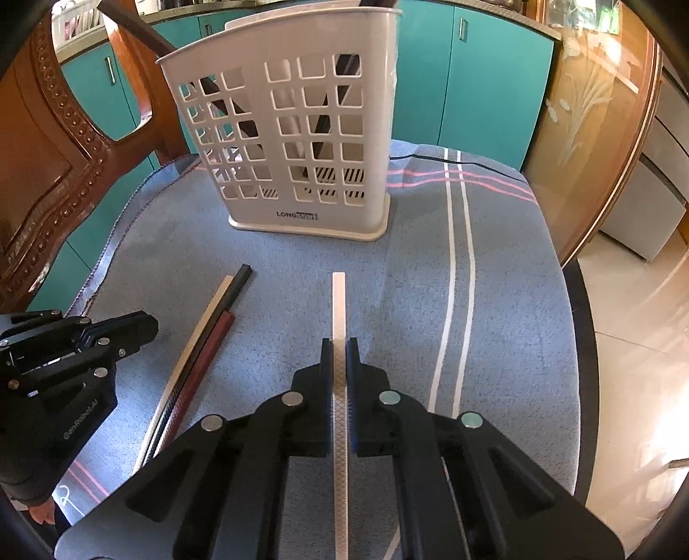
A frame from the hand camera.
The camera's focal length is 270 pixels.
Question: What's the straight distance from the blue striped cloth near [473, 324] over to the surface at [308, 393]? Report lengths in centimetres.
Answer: 10.6cm

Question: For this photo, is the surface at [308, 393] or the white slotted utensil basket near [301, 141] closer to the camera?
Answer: the surface at [308, 393]

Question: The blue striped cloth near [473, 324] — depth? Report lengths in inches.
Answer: 5.6in

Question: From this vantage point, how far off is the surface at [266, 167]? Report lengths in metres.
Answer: 0.160m

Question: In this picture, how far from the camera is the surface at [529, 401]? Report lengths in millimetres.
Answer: 106mm

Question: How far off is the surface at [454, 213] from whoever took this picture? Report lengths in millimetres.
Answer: 188mm

